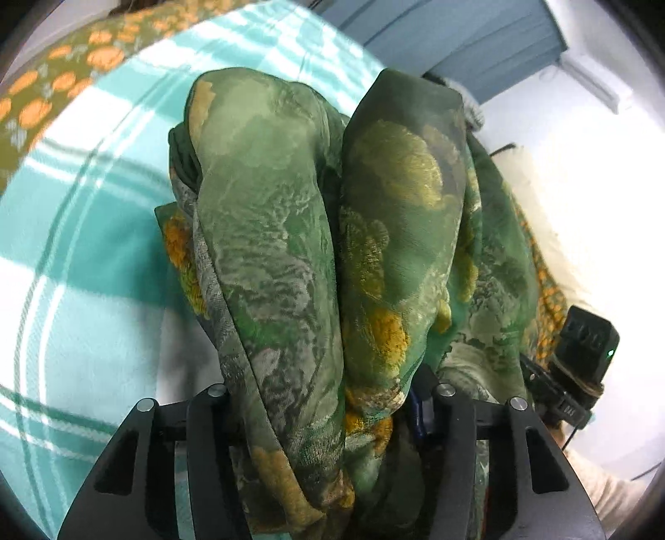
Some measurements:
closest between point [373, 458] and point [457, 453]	point [457, 453]
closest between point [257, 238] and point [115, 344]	point [257, 238]
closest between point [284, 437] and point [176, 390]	point [284, 437]
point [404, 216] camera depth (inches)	2.5
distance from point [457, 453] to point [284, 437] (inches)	1.8
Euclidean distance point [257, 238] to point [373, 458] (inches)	3.5
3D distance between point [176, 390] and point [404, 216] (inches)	5.3
